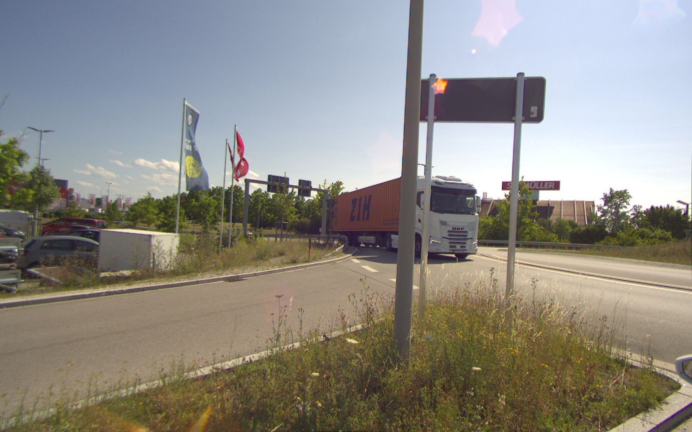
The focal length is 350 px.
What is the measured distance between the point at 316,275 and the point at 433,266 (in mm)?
4441

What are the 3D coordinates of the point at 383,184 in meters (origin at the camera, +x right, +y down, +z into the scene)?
(2.11, -1.99, 21.33)

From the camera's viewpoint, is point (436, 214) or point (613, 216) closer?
point (436, 214)

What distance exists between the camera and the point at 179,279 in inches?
313

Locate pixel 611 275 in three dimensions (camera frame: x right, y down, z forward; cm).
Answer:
(793, 167, 1070)

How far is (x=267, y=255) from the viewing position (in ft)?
51.1

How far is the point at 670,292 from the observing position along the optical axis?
27.1 ft

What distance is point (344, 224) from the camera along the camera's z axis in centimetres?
2751

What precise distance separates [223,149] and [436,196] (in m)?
15.1

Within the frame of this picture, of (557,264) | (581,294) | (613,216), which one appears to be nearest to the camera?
(581,294)

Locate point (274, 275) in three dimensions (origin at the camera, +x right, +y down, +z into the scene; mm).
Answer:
(-1975, 1443, 9409)

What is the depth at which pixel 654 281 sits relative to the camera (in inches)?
385

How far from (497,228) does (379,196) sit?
34880 millimetres

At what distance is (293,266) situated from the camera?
35.9ft

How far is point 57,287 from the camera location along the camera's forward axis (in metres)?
7.96

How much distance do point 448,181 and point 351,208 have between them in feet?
34.6

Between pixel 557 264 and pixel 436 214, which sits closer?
pixel 557 264

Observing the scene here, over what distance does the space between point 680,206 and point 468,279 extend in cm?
8714

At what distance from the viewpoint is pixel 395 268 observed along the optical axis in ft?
36.6

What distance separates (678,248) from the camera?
73.6 ft

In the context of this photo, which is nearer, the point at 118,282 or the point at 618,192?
the point at 118,282

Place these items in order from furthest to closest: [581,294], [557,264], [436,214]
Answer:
[436,214], [557,264], [581,294]

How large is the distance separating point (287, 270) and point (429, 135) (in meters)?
6.93
